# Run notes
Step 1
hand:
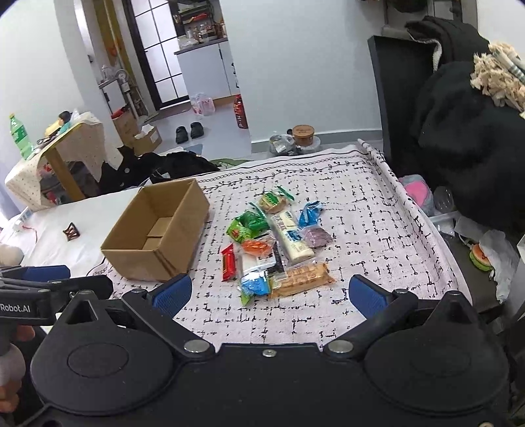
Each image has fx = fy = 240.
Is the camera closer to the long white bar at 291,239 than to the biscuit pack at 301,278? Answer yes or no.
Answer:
No.
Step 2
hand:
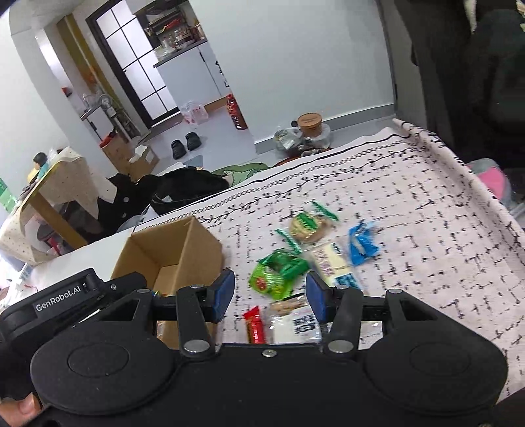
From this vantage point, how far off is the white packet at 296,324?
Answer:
About 255mm.
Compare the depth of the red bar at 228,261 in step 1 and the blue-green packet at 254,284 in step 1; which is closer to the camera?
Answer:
The blue-green packet.
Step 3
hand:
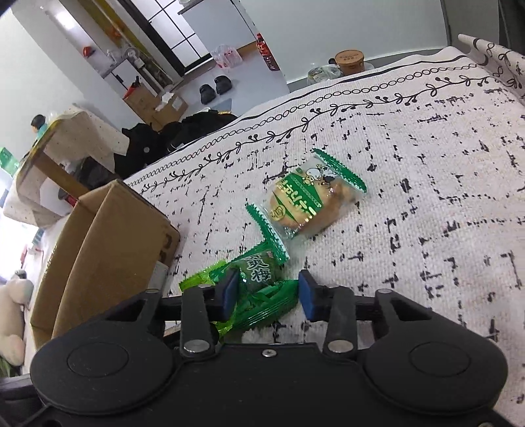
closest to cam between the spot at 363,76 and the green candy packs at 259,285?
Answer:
The green candy packs at 259,285.
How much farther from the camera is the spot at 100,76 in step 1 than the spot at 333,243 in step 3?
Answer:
1908mm.
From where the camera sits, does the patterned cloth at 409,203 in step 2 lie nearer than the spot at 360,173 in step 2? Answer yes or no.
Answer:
Yes.
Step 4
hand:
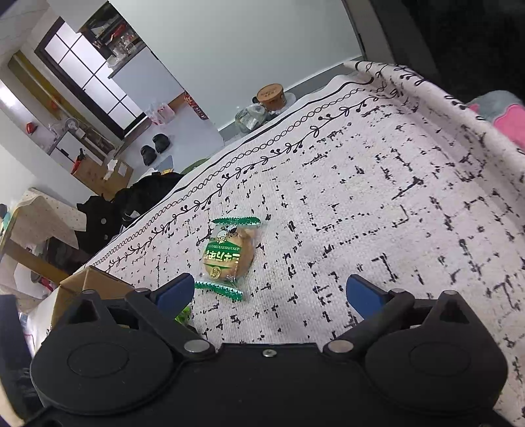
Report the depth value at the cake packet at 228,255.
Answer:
About 222mm.
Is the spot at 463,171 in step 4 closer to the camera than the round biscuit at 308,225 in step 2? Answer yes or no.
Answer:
Yes.
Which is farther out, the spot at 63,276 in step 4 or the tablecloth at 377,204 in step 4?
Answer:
The spot at 63,276 in step 4.
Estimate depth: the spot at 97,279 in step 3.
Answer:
About 160mm.
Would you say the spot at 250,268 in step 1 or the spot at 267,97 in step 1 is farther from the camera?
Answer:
The spot at 267,97 in step 1.
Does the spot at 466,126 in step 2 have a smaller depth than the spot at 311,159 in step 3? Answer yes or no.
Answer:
No.
